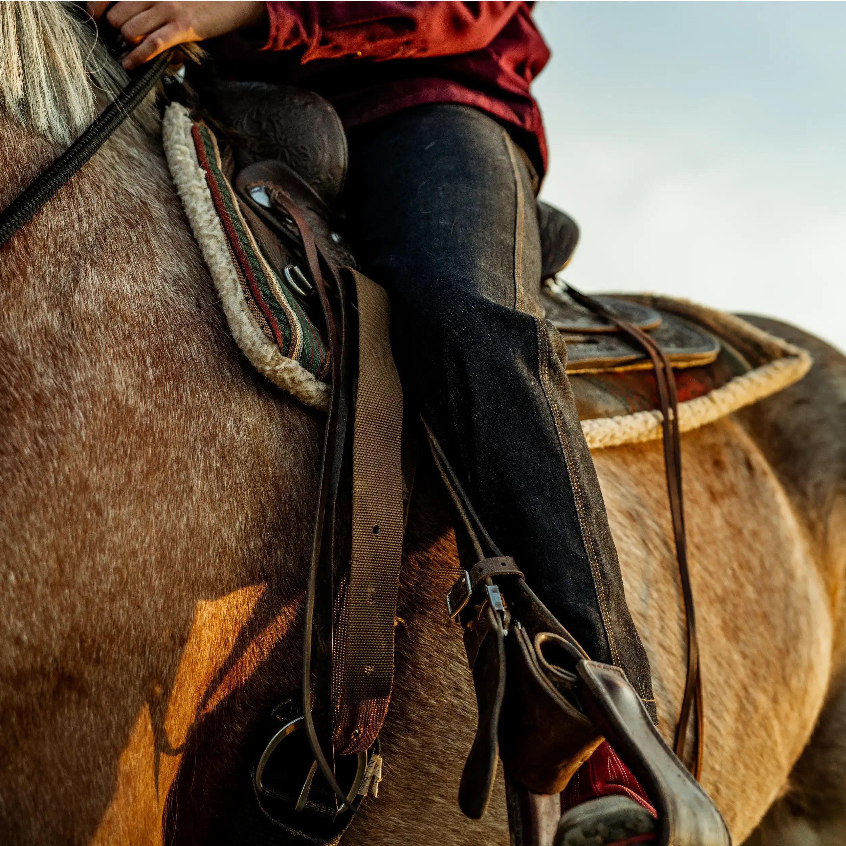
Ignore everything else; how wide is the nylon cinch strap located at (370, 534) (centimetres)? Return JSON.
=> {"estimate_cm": 4.6}
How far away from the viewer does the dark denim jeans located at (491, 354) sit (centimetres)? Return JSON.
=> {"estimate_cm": 114.9}
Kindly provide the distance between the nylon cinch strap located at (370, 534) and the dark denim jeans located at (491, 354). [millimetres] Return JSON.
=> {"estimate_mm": 215}
